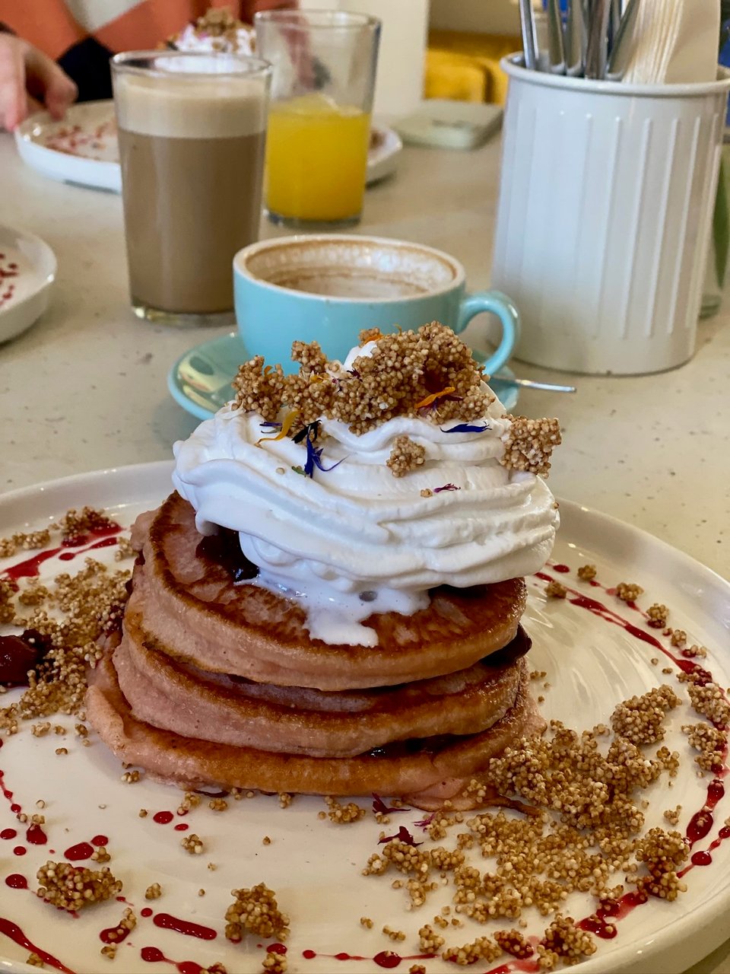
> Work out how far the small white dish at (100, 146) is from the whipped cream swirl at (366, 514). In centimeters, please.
56.7
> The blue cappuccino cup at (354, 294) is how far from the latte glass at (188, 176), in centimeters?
11.0
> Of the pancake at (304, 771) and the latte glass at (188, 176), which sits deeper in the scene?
latte glass
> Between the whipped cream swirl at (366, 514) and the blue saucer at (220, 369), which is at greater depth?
blue saucer
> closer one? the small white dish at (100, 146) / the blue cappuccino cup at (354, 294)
blue cappuccino cup
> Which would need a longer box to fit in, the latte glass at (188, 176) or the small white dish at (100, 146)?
small white dish
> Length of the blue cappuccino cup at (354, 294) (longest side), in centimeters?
11.5
